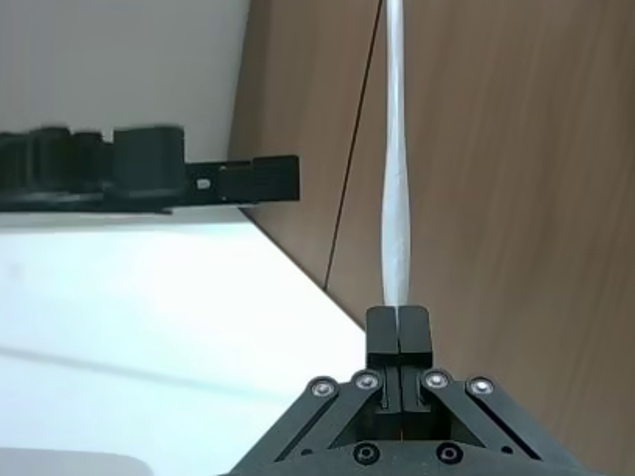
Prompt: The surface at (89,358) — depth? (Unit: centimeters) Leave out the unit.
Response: 51.1

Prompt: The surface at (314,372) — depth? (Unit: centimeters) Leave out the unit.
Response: 54.2

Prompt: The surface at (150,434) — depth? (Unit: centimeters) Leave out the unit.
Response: 44.2

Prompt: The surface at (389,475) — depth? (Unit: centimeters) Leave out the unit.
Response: 10.8

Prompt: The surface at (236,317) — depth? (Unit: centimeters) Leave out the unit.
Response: 60.7

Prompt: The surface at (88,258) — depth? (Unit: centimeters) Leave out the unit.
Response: 67.7

